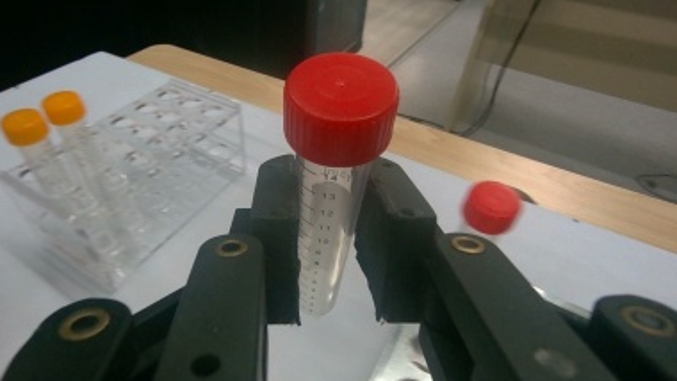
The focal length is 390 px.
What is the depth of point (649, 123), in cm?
175.8
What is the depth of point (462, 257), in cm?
7.0
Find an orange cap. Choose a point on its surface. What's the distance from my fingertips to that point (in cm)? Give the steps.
Where the fingertips would meet: at (329, 214), depth ≈ 11.2 cm
Orange cap: at (61, 104), depth ≈ 21.7 cm
Forward = object depth - fingertip depth = 21.7 - 11.2 = 10.5 cm
Right of the fingertips ≈ -14.2 cm
Down from the fingertips ≈ -5.6 cm
Distance = sqrt(forward^2 + right^2 + down^2) = sqrt(10.5^2 + (-14.2)^2 + (-5.6)^2) = 18.5 cm
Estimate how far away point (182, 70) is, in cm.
54.9
